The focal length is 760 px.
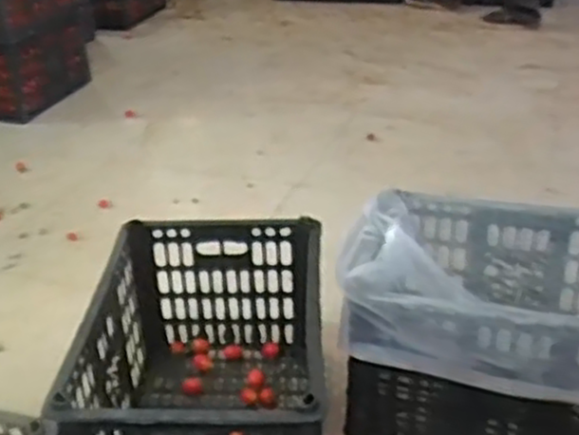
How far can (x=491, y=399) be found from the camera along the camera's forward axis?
115.5cm

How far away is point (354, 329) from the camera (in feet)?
3.645

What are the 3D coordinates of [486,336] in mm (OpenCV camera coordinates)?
(266, 162, 1047)

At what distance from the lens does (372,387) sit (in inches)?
47.44

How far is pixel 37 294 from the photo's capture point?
5.385ft

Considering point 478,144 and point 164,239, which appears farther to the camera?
point 478,144

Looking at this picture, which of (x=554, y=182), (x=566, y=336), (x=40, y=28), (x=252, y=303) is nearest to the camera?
(x=566, y=336)

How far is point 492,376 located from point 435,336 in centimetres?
10.2

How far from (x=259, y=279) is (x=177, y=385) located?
228mm

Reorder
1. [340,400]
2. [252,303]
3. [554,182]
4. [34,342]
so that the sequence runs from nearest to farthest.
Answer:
1. [340,400]
2. [252,303]
3. [34,342]
4. [554,182]

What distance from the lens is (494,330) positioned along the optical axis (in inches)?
40.82

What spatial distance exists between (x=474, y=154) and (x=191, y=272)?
0.939m

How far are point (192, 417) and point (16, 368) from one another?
74.8 cm

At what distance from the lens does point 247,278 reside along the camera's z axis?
130.2 cm

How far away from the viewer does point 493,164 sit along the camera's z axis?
6.288 feet

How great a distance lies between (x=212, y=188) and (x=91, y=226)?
33.0cm

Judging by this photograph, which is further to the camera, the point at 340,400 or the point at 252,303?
the point at 252,303

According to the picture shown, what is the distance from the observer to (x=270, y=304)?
1.322 metres

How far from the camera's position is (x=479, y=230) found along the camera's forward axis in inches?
51.71

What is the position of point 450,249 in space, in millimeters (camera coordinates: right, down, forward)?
(278, 56, 1341)

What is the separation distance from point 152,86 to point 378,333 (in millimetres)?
1834

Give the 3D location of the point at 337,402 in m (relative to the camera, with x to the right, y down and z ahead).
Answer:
(0.074, 0.288, 1.187)

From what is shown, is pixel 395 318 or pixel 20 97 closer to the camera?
pixel 395 318
